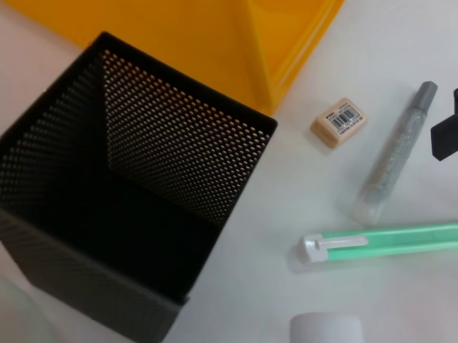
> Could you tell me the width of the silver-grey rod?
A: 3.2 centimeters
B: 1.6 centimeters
B
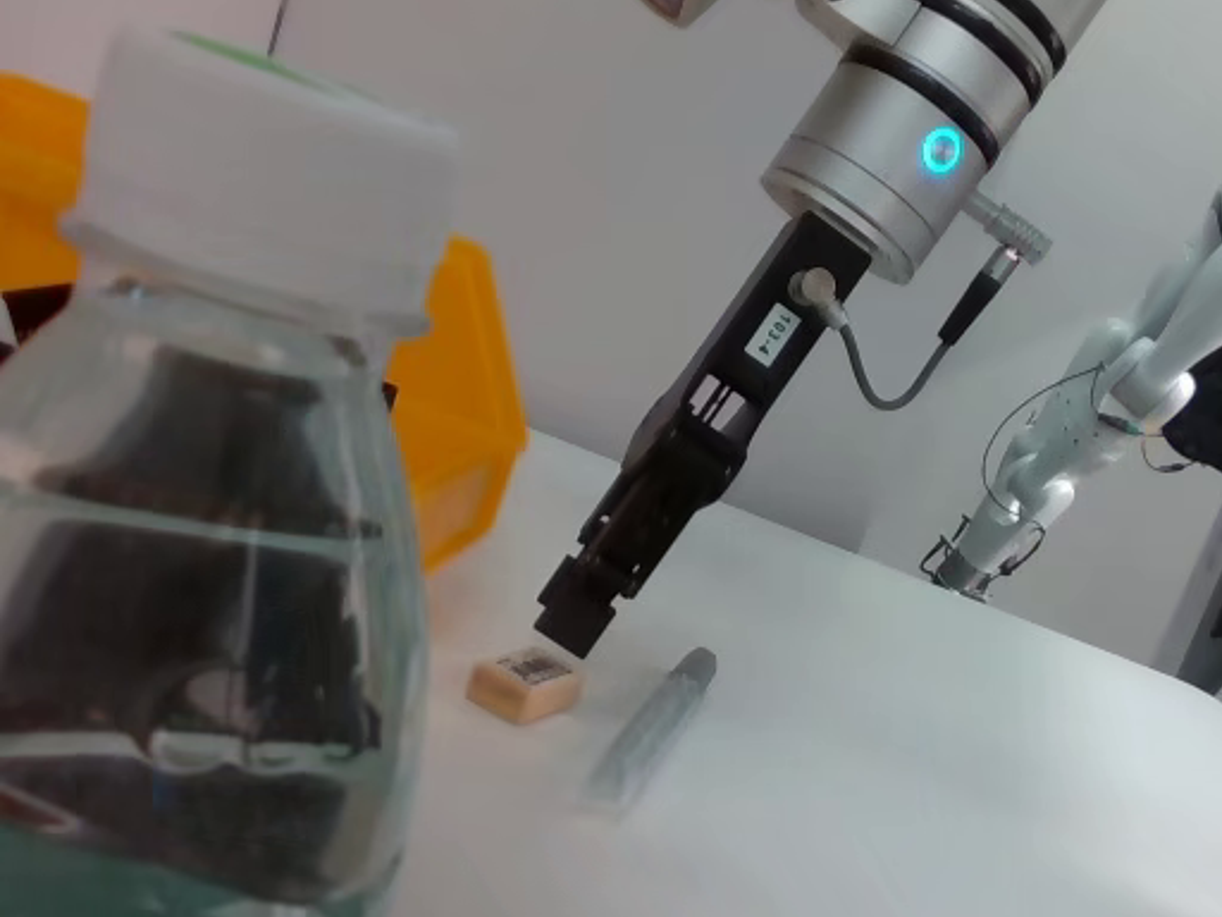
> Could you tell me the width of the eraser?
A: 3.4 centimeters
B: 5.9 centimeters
A
